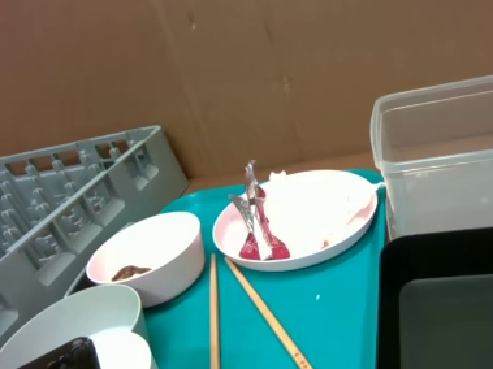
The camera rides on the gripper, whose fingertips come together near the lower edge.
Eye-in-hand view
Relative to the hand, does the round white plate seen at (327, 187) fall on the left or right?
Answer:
right
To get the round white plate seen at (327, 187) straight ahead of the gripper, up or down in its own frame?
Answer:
down
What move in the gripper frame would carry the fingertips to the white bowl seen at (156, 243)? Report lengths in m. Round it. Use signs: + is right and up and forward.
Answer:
(-0.16, -0.16, 0.34)
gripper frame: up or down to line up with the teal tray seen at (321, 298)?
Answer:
down
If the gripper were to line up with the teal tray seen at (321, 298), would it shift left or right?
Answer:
right
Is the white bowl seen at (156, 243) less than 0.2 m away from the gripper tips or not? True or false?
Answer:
False.
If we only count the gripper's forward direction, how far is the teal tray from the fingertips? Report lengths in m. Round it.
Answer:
0.23
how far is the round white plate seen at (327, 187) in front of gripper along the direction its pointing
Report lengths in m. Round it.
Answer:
0.41
